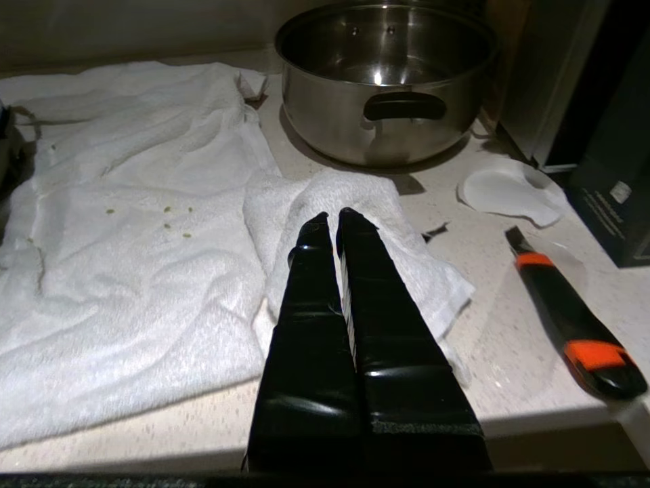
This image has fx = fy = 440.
Work out how much farther the towel at (141, 257) lies from the camera than the spot at (15, 398) does.
roughly 94 mm
how far away is the spot at (439, 236) from the camera in this shot
roughly 447 mm
the spot at (318, 165) vs the spot at (590, 343), which is further away
the spot at (318, 165)
Find the depth of the spot at (319, 65).
roughly 592 mm
Who is nearer to the camera, the spot at (137, 114) or the spot at (132, 327)?
the spot at (132, 327)
What's the 3D distance the spot at (319, 65) to the towel at (141, 257)?
roughly 352 mm
how far between the spot at (137, 114) and the spot at (15, 398)
roughly 386 mm
